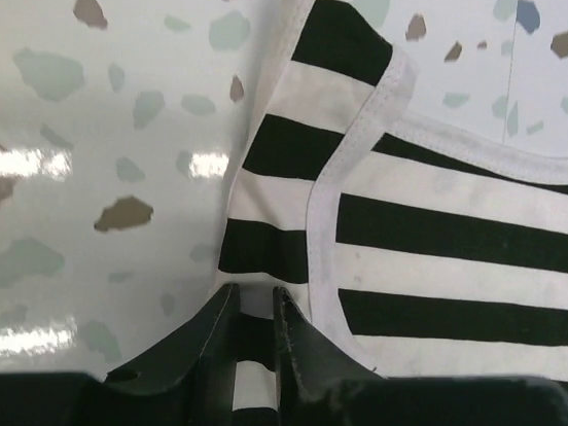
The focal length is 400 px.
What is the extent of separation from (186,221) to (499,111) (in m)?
0.14

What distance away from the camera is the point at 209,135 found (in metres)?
0.14

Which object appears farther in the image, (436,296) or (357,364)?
(436,296)

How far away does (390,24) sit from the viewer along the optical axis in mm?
160

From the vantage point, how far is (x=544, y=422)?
0.03 meters

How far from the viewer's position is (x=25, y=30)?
0.12 metres

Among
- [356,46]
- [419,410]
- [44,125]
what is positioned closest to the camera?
[419,410]

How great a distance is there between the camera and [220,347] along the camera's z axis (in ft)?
0.28

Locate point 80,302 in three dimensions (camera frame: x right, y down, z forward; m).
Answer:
(-0.070, 0.031, 0.136)

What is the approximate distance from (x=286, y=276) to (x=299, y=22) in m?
0.09

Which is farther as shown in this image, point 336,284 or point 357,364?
point 336,284

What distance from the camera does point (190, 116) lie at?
0.460ft

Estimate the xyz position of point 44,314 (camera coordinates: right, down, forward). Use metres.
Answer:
(-0.081, 0.034, 0.133)

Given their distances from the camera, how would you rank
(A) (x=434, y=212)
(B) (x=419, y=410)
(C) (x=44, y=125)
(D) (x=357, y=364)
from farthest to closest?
(A) (x=434, y=212)
(C) (x=44, y=125)
(D) (x=357, y=364)
(B) (x=419, y=410)

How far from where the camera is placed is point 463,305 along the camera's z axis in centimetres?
18.5

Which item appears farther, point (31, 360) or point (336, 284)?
point (336, 284)

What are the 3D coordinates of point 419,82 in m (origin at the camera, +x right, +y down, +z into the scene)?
(0.055, -0.053, 0.166)

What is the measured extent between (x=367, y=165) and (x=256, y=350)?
10.0 centimetres

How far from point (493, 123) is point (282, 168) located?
102mm

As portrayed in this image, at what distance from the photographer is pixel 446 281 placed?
180 millimetres

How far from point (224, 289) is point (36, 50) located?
95 millimetres

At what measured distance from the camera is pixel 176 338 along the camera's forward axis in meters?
0.09

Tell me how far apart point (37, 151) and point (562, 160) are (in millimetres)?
224
